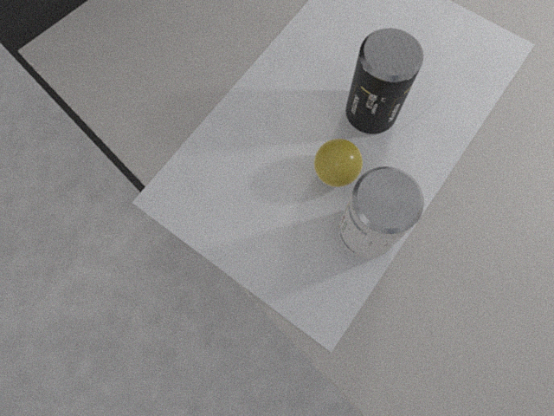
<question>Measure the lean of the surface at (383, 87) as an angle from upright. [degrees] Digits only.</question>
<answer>0</answer>
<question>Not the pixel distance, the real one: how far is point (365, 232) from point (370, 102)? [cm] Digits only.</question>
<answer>16.0</answer>
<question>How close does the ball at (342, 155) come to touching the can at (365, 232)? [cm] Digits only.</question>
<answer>2.2</answer>
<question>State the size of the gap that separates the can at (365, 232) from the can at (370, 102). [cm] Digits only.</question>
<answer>9.4</answer>
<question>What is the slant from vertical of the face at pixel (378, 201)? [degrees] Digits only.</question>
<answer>90</answer>
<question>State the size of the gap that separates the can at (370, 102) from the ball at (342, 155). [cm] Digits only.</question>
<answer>3.5</answer>
